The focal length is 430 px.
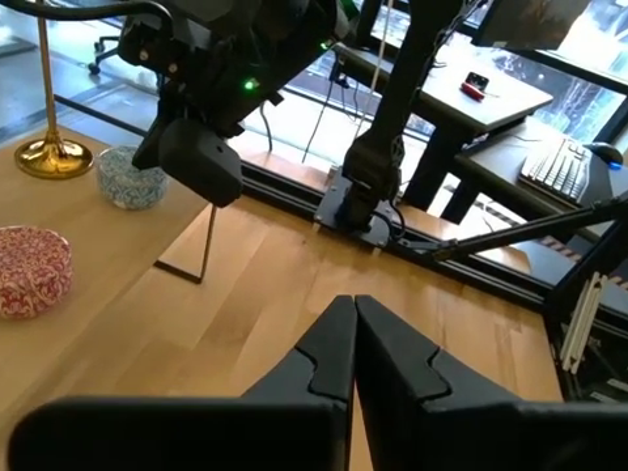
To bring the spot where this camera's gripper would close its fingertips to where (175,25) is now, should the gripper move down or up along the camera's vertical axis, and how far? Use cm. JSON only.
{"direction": "up", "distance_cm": 15.6}

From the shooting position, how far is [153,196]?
0.391m

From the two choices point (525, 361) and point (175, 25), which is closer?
point (175, 25)

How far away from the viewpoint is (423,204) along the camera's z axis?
3.314ft

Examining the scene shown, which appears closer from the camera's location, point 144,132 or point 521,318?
point 521,318

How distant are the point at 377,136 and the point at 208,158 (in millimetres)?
376

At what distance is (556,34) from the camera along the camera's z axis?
1.140 meters

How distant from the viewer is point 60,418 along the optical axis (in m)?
0.035

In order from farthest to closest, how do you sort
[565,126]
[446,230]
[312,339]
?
1. [565,126]
2. [446,230]
3. [312,339]

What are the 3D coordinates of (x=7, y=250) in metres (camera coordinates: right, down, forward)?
(-0.198, 0.010, 0.269)

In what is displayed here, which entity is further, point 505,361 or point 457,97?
point 457,97

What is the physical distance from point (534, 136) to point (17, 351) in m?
1.284

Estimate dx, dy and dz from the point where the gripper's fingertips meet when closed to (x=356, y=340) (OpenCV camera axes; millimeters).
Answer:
(-1, 0, -29)

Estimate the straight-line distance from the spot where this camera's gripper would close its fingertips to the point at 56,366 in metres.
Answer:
0.239

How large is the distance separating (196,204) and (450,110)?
0.698m

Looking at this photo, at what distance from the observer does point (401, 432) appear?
6.5 cm

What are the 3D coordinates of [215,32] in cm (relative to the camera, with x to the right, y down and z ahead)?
(-6.8, -13.9, 28.9)

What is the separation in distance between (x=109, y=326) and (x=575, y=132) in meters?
3.646

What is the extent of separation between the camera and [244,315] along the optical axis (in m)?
0.519

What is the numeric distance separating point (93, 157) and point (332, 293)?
342mm

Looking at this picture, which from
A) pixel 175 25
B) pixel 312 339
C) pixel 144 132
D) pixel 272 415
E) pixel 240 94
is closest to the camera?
pixel 272 415

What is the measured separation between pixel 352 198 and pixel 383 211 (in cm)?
9.2

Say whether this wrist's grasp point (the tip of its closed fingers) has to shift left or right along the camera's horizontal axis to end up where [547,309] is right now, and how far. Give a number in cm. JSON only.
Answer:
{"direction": "right", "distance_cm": 37.4}

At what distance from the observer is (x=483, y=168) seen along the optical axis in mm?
937

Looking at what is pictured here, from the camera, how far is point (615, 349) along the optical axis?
0.695 m

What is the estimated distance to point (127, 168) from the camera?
0.380 meters

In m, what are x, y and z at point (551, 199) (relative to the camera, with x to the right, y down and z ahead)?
(0.504, -0.076, 0.898)
